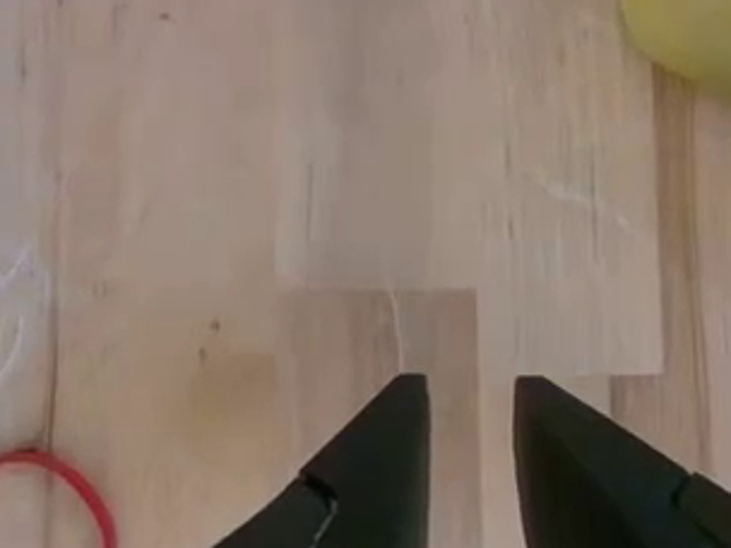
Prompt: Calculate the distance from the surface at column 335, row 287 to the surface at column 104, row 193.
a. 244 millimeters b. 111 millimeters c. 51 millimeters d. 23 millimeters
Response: c

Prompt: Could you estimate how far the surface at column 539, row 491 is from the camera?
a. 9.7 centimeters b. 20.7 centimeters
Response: a

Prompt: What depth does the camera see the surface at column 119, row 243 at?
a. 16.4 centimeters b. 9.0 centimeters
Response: a

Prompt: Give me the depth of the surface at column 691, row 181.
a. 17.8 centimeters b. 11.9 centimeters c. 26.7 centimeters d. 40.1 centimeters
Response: a

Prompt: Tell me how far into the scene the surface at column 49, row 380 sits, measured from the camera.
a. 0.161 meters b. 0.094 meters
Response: a

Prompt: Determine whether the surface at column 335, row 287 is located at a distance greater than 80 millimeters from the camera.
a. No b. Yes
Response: b

